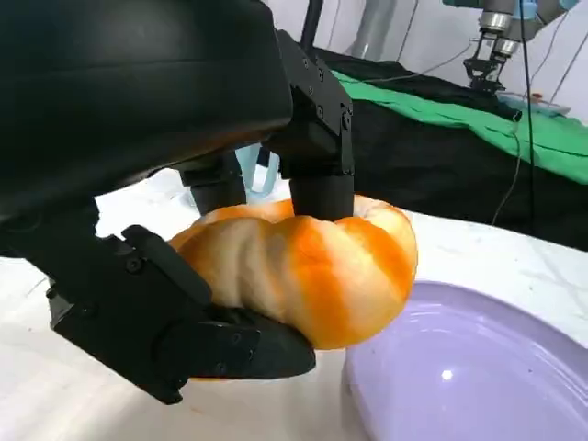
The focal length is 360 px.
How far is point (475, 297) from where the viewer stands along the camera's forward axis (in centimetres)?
28.7

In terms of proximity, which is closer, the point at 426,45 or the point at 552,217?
the point at 552,217

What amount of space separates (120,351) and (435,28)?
2.164 m

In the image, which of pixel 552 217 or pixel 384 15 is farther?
pixel 384 15

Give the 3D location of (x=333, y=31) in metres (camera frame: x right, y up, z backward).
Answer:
(0.159, 0.865, -1.629)

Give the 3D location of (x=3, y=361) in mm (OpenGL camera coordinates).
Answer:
(-152, -72, -184)

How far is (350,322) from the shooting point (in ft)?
0.335

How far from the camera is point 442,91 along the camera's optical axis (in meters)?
0.949

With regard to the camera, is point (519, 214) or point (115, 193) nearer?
point (115, 193)

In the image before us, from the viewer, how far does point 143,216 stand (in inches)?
13.36

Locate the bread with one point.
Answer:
(312, 272)

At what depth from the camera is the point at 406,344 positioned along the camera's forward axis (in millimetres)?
251

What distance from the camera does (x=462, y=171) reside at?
0.678m

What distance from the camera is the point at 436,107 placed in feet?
2.378

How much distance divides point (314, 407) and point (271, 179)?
8.91 inches

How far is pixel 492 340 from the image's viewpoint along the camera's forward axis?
0.272m

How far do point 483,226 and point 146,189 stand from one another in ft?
1.441

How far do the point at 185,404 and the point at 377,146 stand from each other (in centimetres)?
60.7
